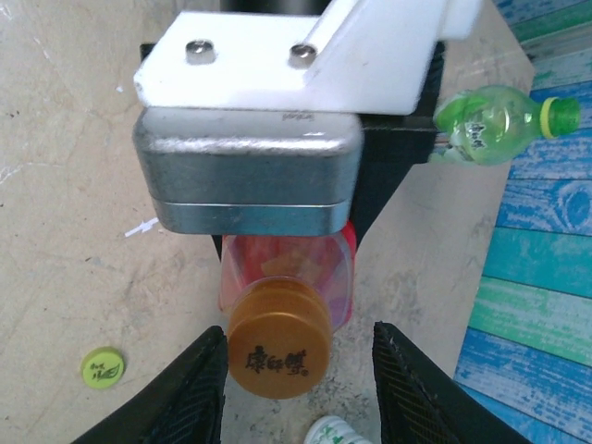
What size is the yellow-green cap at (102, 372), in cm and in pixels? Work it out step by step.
Actual span ~ 3.2 cm
Edge pixels: (102, 347), (102, 388)
Apparent span = 388 - 347 = 41 px
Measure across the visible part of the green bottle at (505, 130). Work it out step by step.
Actual span ~ 6.0 cm
Edge pixels: (503, 162), (508, 87)
Apparent span = sqrt((508 - 503)**2 + (162 - 87)**2) = 75 px
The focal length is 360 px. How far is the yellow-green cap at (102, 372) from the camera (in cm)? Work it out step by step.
Depth = focal length * actual span / apparent span = 360 * 3.2 / 41 = 28.1 cm
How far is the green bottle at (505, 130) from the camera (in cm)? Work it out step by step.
Depth = focal length * actual span / apparent span = 360 * 6.0 / 75 = 28.8 cm
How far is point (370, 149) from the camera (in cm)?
7.3
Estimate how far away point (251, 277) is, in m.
0.122
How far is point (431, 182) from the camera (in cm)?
52.6
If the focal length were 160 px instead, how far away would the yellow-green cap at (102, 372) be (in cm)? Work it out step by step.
Depth = focal length * actual span / apparent span = 160 * 3.2 / 41 = 12.5 cm
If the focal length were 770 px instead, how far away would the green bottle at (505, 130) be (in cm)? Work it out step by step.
Depth = focal length * actual span / apparent span = 770 * 6.0 / 75 = 61.6 cm
